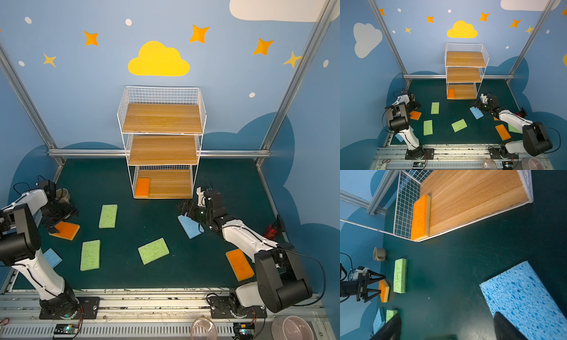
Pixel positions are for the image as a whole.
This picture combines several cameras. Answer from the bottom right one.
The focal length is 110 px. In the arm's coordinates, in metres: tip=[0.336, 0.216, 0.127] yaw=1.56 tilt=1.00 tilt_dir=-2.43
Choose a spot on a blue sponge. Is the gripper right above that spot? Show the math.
Blue sponge: at (530, 301)
Where the gripper would land: (490, 303)
Gap right in the picture ≈ 0.050 m
Gap up in the picture ≈ 0.008 m
Picture right, in the arm's axes = (cos(yaw), sin(yaw)) = (cos(1.56), sin(1.56)) = (0.011, 1.000)
Picture up, in the arm's axes = (-sin(yaw), cos(yaw)) = (-1.000, 0.011)
Move = gap right × picture right + gap up × picture up = 0.050 × (0.011, 1.000) + 0.008 × (-1.000, 0.011) = (-0.007, 0.050) m
Target = tip + move = (0.336, 0.216) + (-0.007, 0.050) = (0.329, 0.266) m
Distance to move = √((-0.007)² + 0.050²) = 0.050 m
Lined up (within 0.02 m)? 0.050 ≥ 0.02, so no
